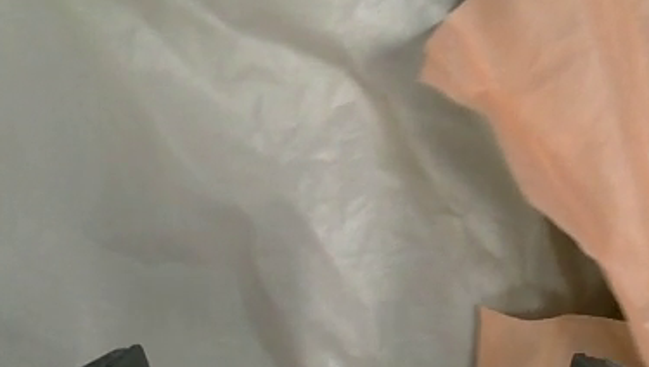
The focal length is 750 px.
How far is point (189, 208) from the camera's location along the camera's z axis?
21.5cm

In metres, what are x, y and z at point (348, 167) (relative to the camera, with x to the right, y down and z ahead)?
(0.008, -0.005, 0.239)

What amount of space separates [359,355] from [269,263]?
0.144ft

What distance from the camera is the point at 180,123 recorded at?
21.5cm

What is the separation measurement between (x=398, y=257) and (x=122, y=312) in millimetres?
91

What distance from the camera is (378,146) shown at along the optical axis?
0.24 m

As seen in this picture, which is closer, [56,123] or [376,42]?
[56,123]

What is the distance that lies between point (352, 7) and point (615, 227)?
4.40 inches

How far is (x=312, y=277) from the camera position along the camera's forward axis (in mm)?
232

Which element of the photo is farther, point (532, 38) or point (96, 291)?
point (532, 38)

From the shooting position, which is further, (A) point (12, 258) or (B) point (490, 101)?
(B) point (490, 101)

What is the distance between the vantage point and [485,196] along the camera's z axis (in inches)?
10.38

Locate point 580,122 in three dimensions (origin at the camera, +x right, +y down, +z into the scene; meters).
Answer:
(0.084, -0.020, 0.242)

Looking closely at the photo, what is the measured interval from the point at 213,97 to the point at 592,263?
0.16 m

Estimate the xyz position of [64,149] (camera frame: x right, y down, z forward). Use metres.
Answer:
(-0.067, -0.008, 0.200)

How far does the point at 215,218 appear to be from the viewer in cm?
21.8

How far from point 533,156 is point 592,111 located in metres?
0.03

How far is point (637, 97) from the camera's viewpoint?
0.827ft

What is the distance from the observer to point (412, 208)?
250 mm

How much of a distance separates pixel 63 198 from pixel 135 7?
0.06 m

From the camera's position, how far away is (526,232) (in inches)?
10.67
